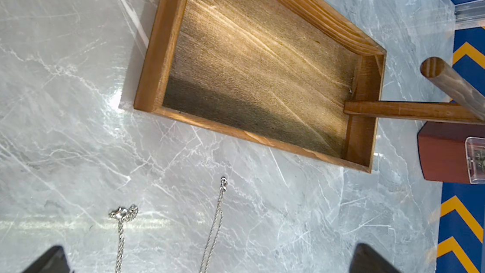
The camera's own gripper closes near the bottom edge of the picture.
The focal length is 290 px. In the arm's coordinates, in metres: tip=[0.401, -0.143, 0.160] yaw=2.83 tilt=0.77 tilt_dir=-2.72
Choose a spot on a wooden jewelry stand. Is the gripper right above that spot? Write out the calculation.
Wooden jewelry stand: pixel (256, 65)
Spot straight below the gripper: (97, 172)
Offset right in the image ≈ 0.152 m
Offset up in the image ≈ 0.082 m
Image right, in the arm's axes = (cos(yaw), sin(yaw)) = (cos(2.83), sin(2.83)) = (-0.952, 0.307)
Image up, in the arm's axes = (-sin(yaw), cos(yaw)) = (-0.307, -0.952)
Move = offset right · image right + offset up · image up = 0.152 · (-0.952, 0.307) + 0.082 · (-0.307, -0.952) = (-0.170, -0.031) m
New position = tip + move = (0.401, -0.143) + (-0.170, -0.031) = (0.231, -0.174) m
Distance to move = √((-0.170)² + (-0.031)²) = 0.173 m
Lined up (within 0.02 m)? 0.173 ≥ 0.02, so no
